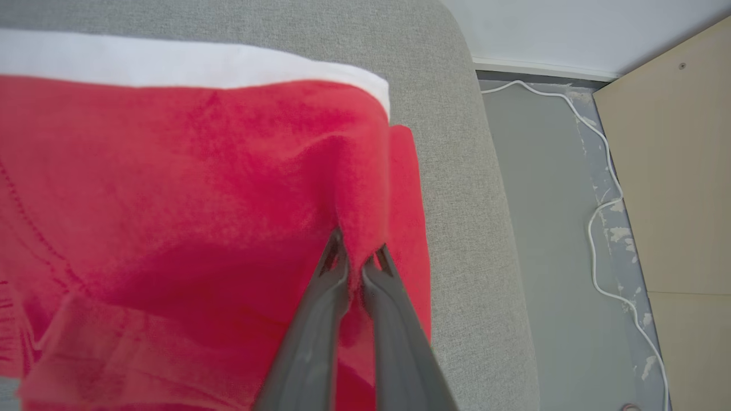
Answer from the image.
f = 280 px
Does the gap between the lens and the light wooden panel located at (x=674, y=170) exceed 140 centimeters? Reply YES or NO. NO
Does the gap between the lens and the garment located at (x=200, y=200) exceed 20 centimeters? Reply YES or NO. NO
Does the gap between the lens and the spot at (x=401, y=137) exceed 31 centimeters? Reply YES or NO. NO
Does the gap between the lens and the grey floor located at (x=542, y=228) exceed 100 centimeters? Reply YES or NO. NO
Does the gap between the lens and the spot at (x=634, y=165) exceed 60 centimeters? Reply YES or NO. YES
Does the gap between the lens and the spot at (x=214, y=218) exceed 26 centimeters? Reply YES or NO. NO
